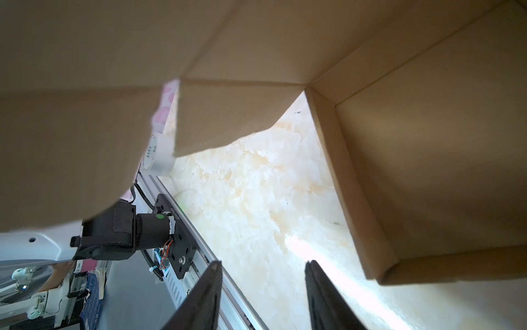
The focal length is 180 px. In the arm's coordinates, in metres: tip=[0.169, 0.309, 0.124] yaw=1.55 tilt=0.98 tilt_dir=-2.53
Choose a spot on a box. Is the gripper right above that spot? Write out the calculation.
Box: at (410, 73)
Going straight down, the gripper lands at: (339, 246)
Offset right in the image: about 0.079 m
Offset up in the image: about 0.137 m
Image right, in the arm's axes = (cos(yaw), sin(yaw)) = (cos(1.55), sin(1.55)) = (0.021, 1.000)
Image up, in the arm's axes = (-sin(yaw), cos(yaw)) = (-1.000, 0.021)
Move = offset right * image right + offset up * image up = 0.079 * (0.021, 1.000) + 0.137 * (-1.000, 0.021) = (-0.135, 0.082) m
Target = tip + move = (0.169, 0.309) + (-0.135, 0.082) = (0.034, 0.391) m
Distance to move = sqrt((-0.135)^2 + 0.082^2) = 0.158 m
Lined up (within 0.02 m)? 0.158 >= 0.02, so no
